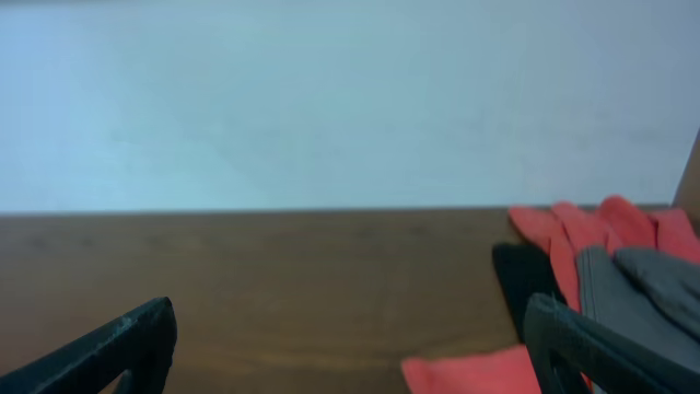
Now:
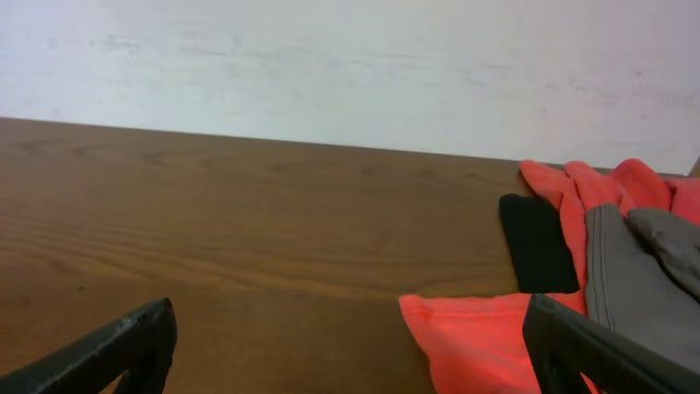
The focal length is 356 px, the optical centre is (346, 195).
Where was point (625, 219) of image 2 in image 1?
[613, 259]
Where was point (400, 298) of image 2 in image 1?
[403, 362]
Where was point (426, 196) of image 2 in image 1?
[420, 253]
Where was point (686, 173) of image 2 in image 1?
[670, 201]
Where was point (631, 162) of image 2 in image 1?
[613, 198]
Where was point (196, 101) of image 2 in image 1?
[195, 180]
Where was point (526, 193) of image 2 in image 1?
[517, 240]
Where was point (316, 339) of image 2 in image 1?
out of view
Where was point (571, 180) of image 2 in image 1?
[558, 222]
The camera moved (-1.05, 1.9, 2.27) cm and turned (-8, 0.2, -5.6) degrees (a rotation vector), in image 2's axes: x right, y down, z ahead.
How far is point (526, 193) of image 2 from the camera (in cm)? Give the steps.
Same point in image 1: (517, 240)
Lens distortion: small
Without the rotation = (517, 240) rotated by (8, -0.2, 5.6) degrees = (511, 206)
Shift in x = 511 − 526 = -15 px
Pixels from centre = 511 − 346 = 165 px
Depth = (focal length × move right − pixels from centre × move ahead) / shift = (356 × (-1.05) − 165 × 2.27) / (-15) = (-373.8 − 374.55) / (-15) = -748.35 / (-15) = 49.9 cm
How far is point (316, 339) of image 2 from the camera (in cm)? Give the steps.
Same point in image 1: out of view, so can't triangulate
Depth ≈ 28.0 cm
